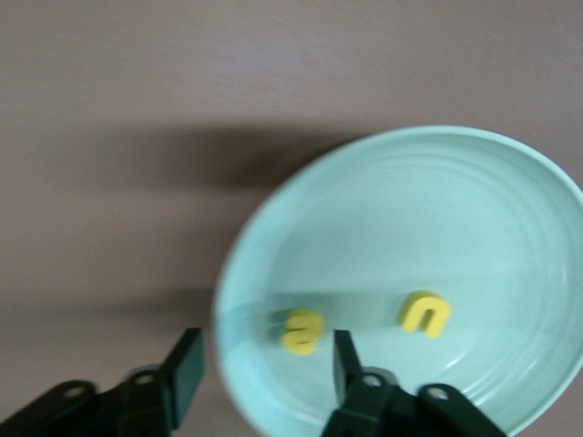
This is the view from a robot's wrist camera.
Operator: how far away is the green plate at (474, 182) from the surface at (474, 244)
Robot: 0.036 m
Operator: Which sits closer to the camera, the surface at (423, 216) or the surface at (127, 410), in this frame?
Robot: the surface at (127, 410)
